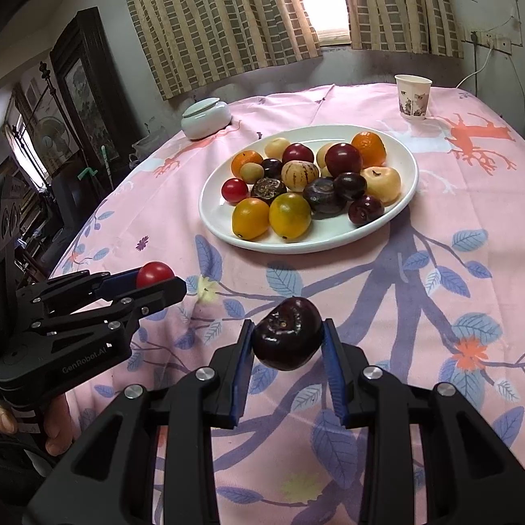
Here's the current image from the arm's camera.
- Is the patterned paper cup lost if only the left half of the frame is kept?
- yes
- Which side of the red tomato at (155, 272), left or right from the camera's view, can a gripper come in from sideways with no risk of bumping the patterned paper cup?
- left
- In a top-to-bottom list of what's in the photo, would the dark wrinkled fruit at (285, 339) be placed after the patterned paper cup?
- yes
- If you stood where the camera is, facing the same way, which way, left or right, would you turn your head to look straight at the red tomato at (155, 272)?
- left
- If you swept your eyes up from the bottom edge of the picture, which of the patterned paper cup or the red tomato at (155, 272) would you come to first?
- the red tomato
